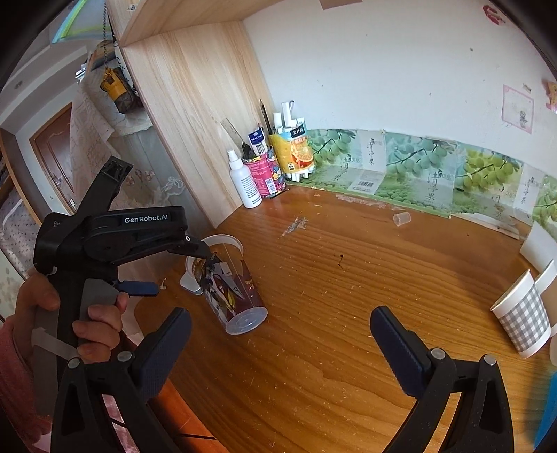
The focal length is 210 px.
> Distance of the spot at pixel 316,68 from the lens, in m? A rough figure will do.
0.33 m
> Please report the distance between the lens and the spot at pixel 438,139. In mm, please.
285 mm
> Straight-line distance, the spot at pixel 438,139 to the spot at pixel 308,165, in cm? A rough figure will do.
29 cm
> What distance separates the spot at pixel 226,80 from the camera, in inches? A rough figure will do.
14 in
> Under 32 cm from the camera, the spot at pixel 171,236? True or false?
true
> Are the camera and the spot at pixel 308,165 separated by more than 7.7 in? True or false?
true
